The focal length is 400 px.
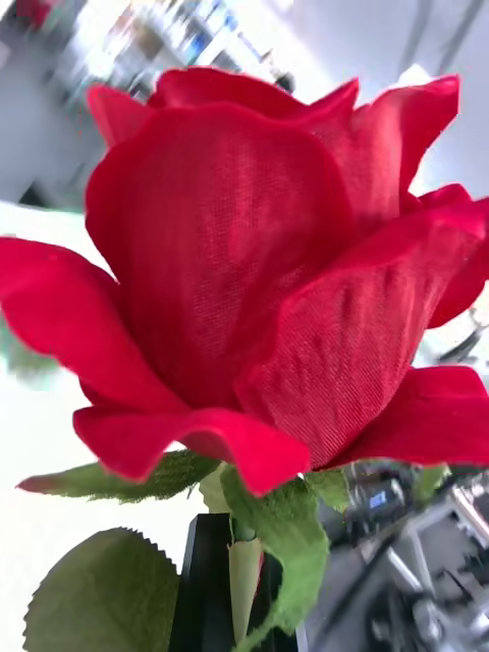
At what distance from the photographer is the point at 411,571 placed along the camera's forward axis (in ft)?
8.707

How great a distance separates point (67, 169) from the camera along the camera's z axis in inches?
124.41

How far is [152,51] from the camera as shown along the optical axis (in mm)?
5181

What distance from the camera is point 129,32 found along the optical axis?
16.979 ft

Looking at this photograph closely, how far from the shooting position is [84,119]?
446.7cm

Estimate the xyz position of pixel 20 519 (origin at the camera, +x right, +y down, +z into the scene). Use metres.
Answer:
(-0.187, 0.164, 0.334)

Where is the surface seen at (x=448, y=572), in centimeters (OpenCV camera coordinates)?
(169.4, 202.2, 324.2)

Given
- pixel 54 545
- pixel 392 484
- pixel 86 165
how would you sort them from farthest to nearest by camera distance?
1. pixel 86 165
2. pixel 392 484
3. pixel 54 545

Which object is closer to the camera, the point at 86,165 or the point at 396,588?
the point at 396,588

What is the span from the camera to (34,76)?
4078mm

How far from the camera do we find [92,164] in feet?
12.011

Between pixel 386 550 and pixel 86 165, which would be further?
pixel 86 165

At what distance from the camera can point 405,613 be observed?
204.2cm

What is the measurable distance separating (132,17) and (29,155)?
3.645 m

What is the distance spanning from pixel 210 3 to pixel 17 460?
6.033 meters

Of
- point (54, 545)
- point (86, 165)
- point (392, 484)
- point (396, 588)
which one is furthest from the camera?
point (86, 165)

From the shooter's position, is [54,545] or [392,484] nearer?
[54,545]

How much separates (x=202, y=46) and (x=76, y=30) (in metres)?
1.782

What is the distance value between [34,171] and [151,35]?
3665 mm

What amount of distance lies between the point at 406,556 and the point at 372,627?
990 mm

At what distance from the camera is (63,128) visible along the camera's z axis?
3.752m

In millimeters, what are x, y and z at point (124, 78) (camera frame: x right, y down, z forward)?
(-1571, -3316, 5295)

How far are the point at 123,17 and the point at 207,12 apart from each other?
1190mm
